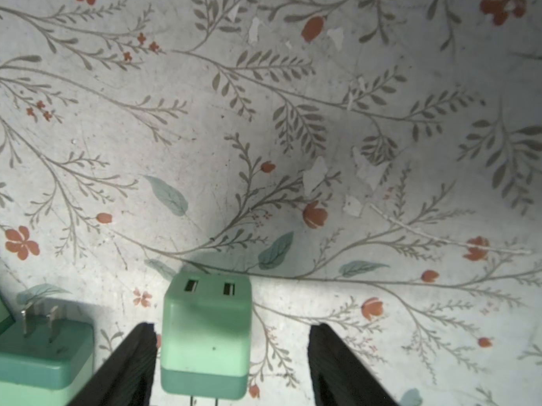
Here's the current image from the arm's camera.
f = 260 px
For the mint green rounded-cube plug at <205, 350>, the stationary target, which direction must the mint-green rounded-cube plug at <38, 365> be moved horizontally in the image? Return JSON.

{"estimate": "right"}

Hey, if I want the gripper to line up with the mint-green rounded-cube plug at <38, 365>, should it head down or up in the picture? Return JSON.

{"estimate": "down"}

